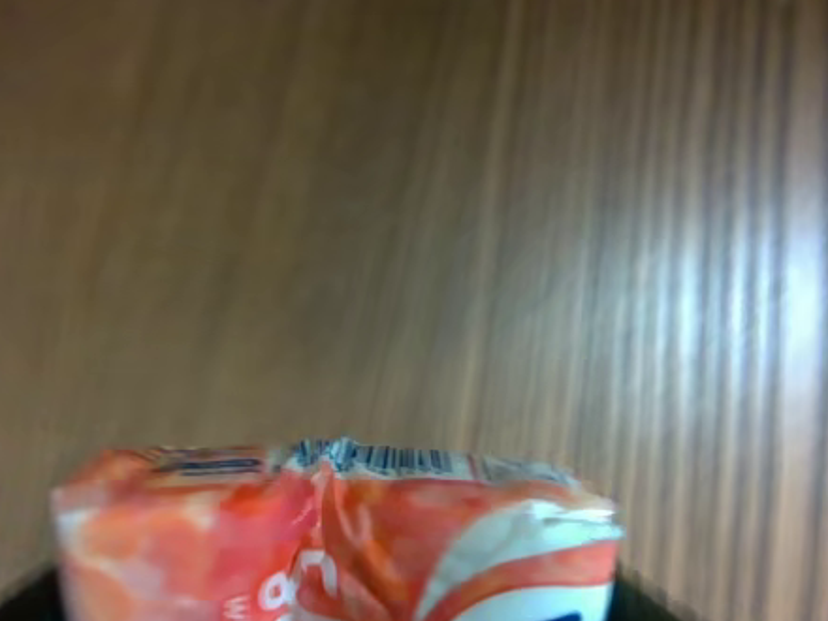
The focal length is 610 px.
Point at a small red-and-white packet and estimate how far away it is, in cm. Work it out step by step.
Pixel: (317, 556)
Edge pixels: (61, 557), (614, 557)
Span in pixels = 614 - 61 = 553 px
Actual span: about 5.8 cm
Depth = focal length * actual span / span in pixels = 610 * 5.8 / 553 = 6.4 cm
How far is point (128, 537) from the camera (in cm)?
6.3
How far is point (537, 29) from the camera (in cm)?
21.6
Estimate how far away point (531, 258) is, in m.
0.204
